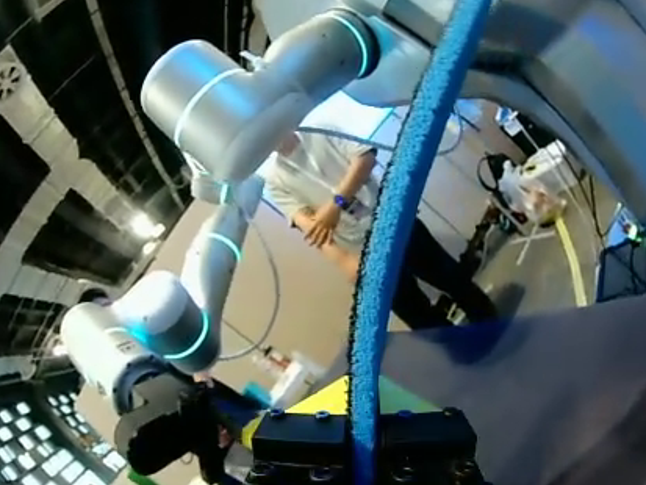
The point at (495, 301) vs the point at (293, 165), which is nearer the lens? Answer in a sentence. It's the point at (293, 165).
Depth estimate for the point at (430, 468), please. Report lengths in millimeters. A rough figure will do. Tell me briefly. Roughly 64 mm from the viewpoint.
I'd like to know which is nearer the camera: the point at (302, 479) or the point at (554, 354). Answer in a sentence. The point at (302, 479) is the nearer one.
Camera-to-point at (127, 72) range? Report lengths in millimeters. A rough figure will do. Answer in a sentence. It's 3835 mm away.
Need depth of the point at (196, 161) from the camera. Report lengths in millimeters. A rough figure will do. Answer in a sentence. The point at (196, 161) sits about 375 mm away.
